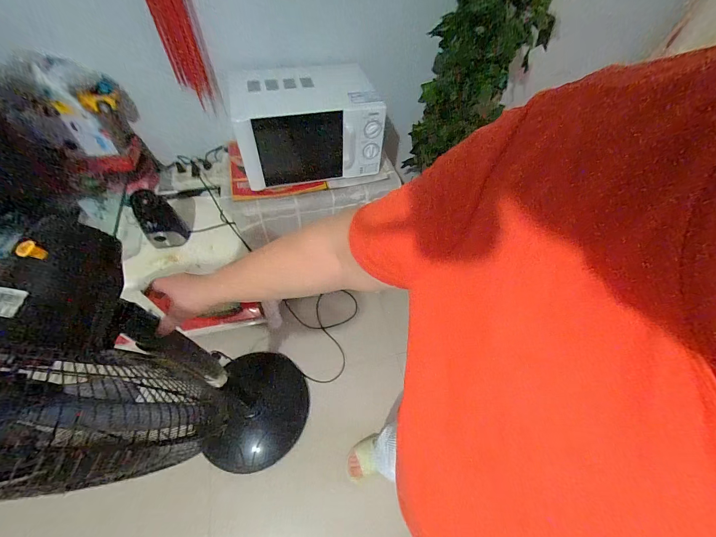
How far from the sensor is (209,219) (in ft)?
4.073

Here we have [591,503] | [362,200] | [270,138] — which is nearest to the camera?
[591,503]

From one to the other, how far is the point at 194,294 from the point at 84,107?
913 millimetres

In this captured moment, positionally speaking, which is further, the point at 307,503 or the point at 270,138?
the point at 307,503

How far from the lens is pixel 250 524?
110.8cm

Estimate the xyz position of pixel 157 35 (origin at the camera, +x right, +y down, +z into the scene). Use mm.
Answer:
(-572, -666, 878)

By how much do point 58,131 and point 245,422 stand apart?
114.2 cm

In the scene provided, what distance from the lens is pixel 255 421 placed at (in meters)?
1.206

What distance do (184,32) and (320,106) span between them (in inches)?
16.74

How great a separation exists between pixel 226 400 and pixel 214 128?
101.9 centimetres

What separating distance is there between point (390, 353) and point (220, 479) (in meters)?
0.817

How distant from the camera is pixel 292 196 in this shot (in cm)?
105.1

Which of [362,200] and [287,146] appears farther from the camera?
[362,200]

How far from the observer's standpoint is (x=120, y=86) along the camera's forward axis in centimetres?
99.0

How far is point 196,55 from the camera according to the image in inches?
36.55

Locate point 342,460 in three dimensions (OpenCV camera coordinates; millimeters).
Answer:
(-62, 785, 1263)

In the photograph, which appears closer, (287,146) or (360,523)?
(287,146)

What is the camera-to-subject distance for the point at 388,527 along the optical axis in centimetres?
117.9

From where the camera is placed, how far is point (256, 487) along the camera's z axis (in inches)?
45.73

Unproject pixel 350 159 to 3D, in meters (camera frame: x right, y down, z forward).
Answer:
(-0.025, -0.367, 1.037)

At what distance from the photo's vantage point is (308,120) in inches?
35.21

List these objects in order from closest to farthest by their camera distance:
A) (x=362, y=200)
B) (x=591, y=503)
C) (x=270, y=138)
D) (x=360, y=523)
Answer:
(x=591, y=503) → (x=270, y=138) → (x=362, y=200) → (x=360, y=523)

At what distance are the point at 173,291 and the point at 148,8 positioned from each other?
0.863 metres
